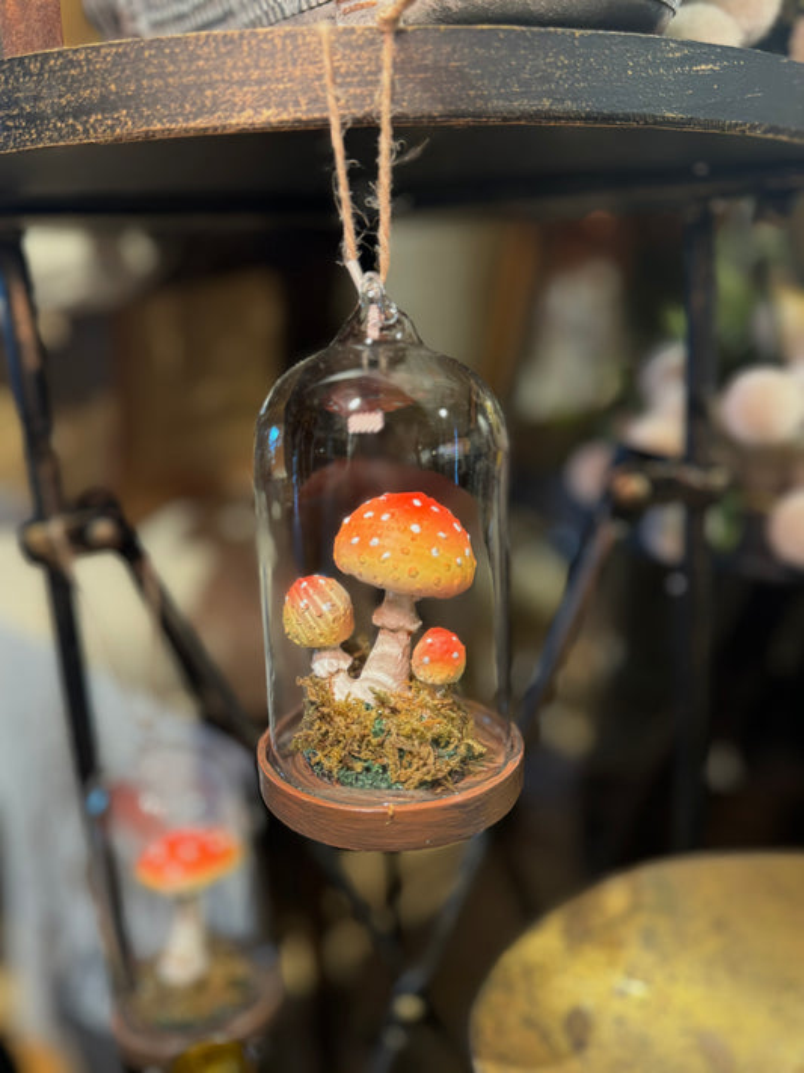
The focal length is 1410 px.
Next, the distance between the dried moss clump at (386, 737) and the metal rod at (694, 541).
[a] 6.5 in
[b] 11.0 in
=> [a] 6.5 in
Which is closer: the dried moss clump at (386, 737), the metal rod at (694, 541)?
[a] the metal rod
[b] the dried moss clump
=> [b] the dried moss clump
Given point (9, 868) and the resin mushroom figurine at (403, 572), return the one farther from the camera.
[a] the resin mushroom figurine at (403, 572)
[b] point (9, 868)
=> [b] point (9, 868)
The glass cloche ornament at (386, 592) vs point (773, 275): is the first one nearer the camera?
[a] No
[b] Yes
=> [b] Yes
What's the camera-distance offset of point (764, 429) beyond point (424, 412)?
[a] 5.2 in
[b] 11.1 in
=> [a] 5.2 in
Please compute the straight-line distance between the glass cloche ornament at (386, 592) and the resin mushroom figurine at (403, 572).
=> 0.7 in.
